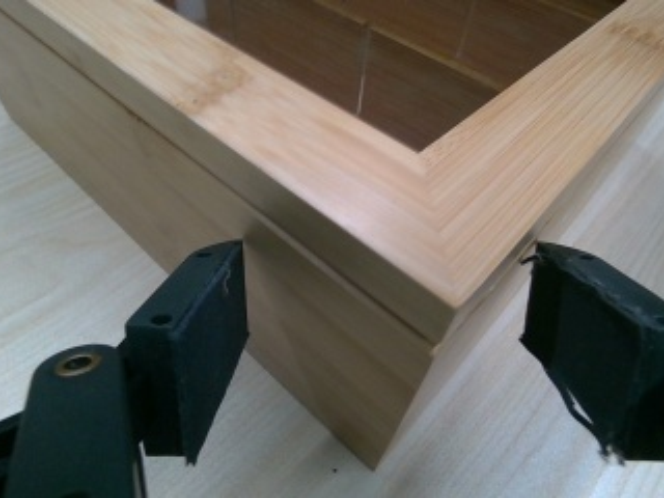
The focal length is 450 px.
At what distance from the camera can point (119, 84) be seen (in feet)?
0.31

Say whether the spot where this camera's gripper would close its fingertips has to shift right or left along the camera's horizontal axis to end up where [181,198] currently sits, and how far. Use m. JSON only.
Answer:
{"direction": "left", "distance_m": 0.048}

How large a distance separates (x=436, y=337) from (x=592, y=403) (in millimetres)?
33

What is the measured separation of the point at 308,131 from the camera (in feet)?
0.26

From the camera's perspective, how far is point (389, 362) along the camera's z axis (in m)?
0.08

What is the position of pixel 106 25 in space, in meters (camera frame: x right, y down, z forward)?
(-0.048, -0.048, 0.098)

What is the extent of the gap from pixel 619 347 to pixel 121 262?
15.9cm

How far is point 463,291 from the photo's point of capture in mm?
61

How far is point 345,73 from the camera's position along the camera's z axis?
0.831 ft

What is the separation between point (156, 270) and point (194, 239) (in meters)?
0.06

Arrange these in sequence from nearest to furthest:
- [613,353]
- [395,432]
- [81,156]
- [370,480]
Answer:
[613,353]
[395,432]
[370,480]
[81,156]

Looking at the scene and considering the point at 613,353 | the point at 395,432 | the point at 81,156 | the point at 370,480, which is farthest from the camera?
the point at 81,156

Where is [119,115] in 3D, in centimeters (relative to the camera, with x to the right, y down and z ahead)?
(-4.8, -3.0, 10.3)

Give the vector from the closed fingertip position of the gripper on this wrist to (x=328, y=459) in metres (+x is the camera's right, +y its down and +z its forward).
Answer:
(-0.015, 0.053, 0.016)

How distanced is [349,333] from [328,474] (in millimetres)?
66

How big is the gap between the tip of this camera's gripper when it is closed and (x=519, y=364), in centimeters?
7.0

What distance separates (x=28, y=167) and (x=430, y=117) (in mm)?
194

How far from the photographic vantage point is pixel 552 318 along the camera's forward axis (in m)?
0.09

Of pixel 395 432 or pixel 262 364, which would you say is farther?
pixel 262 364

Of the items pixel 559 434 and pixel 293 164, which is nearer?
pixel 293 164

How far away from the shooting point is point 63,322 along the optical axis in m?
0.15

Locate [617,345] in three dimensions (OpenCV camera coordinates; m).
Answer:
(0.044, 0.015, 0.068)

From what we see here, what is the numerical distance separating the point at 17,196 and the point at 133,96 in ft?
0.43

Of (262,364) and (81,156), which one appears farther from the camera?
(81,156)

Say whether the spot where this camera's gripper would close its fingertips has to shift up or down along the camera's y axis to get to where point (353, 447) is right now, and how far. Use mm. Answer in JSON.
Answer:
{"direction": "down", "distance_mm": 49}

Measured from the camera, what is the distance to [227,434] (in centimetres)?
13.2

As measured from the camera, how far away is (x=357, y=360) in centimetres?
8.5
